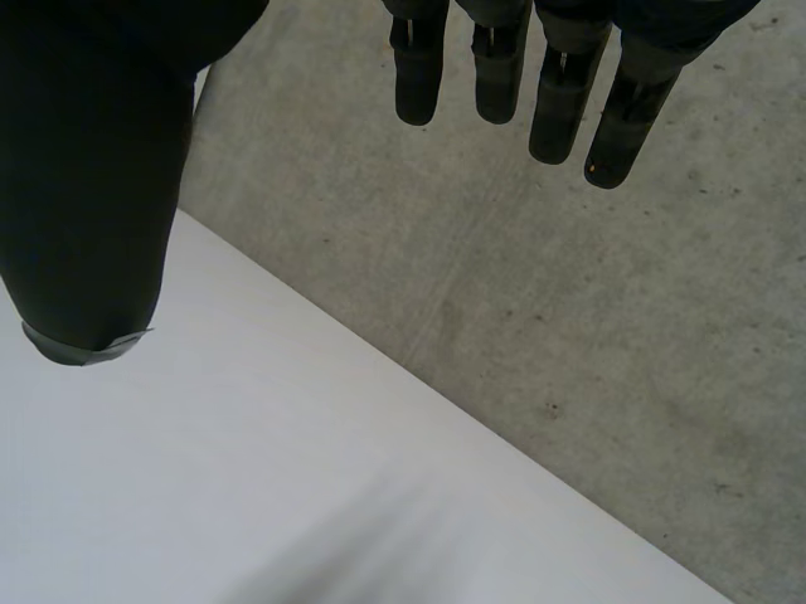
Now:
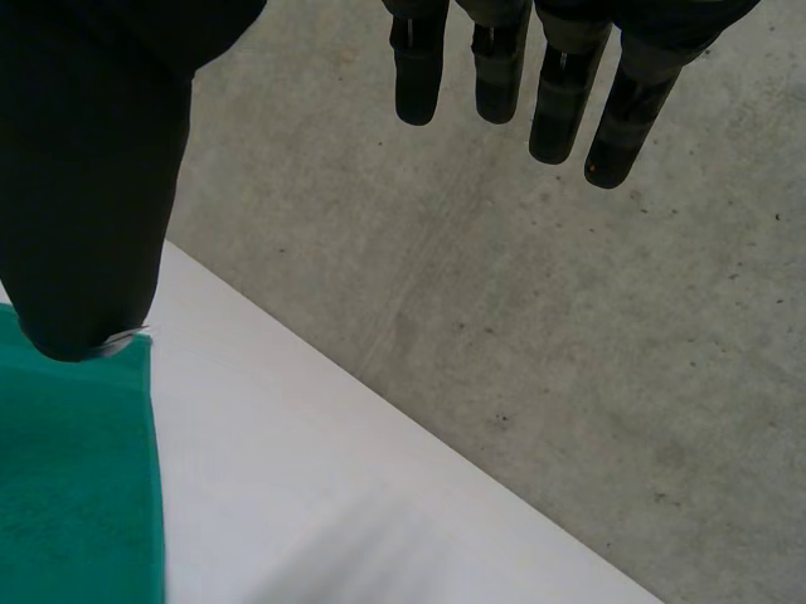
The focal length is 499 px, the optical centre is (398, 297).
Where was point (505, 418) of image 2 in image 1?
[555, 406]
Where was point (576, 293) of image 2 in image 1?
[629, 278]
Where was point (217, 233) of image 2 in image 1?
[261, 224]
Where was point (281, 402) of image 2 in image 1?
[332, 389]
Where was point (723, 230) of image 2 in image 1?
[791, 210]
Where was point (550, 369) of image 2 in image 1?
[603, 356]
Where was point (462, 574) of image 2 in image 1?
[520, 561]
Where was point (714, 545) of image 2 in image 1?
[781, 539]
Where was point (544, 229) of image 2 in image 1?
[596, 213]
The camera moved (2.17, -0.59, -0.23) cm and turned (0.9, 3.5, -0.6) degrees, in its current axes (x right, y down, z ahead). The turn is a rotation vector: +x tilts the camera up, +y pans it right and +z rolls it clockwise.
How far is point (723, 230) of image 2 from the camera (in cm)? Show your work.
Match in image 1: (791, 210)
Lens distortion: small
Corrected for the turn = (791, 210) rotated by (-0.9, -3.5, 0.6) degrees = (744, 225)
Disparity in x = 744 - 723 = 21 px
Pixels from centre = 744 - 398 = 346 px
Depth = (focal length * move right - pixels from centre * move ahead) / disparity = (499 * 2.17 - 346 * (-0.23)) / 21 = (1082.83 - (-79.58)) / 21 = 1162.41 / 21 = 55.4 cm
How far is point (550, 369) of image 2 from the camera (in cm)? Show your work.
Match in image 1: (603, 356)
Lens distortion: small
Corrected for the turn = (603, 356) rotated by (-0.9, -3.5, 0.6) degrees = (568, 364)
Disparity in x = 568 - 550 = 18 px
Pixels from centre = 568 - 398 = 170 px
Depth = (focal length * move right - pixels from centre * move ahead) / disparity = (499 * 2.17 - 170 * (-0.23)) / 18 = (1082.83 - (-39.1)) / 18 = 1121.93 / 18 = 62.3 cm
